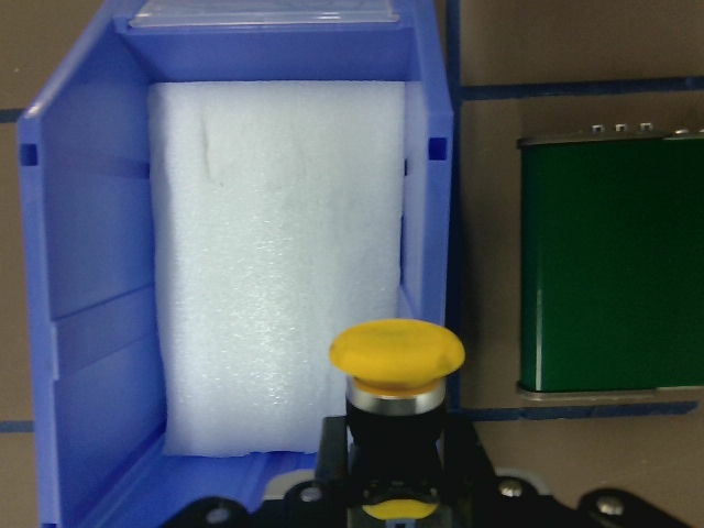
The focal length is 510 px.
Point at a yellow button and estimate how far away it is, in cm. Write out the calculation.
Position in the image: (392, 354)
Endpoints: (330, 355), (463, 355)
Size in the image = 463 − 330 = 133 px
Real size ≈ 3.9 cm
Distance = focal length × real size ÷ size in the image = 510 × 3.9 ÷ 133 = 15.0 cm
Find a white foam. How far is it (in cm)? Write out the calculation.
Position in the image: (277, 176)
Endpoints: (276, 81), (276, 450)
Size in the image = 450 − 81 = 369 px
Real size ≈ 25.4 cm
Distance = focal length × real size ÷ size in the image = 510 × 25.4 ÷ 369 = 35.1 cm
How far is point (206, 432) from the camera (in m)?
0.360
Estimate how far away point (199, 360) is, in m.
0.355
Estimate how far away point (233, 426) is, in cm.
36.0
